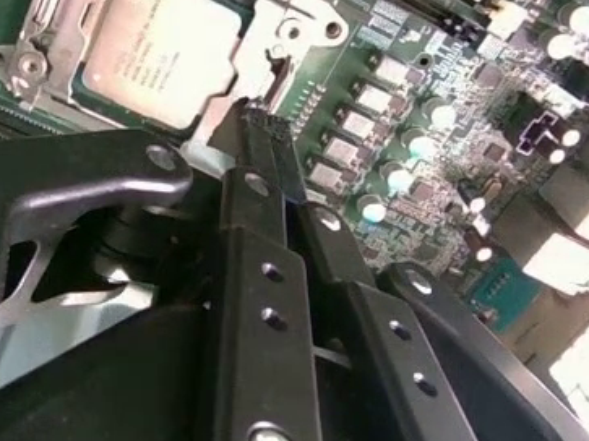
Point to the shiny cpu cover, then give the depth in centimetres. (Use n/a if it's out of view.)
Answer: (57, 12), 18 cm
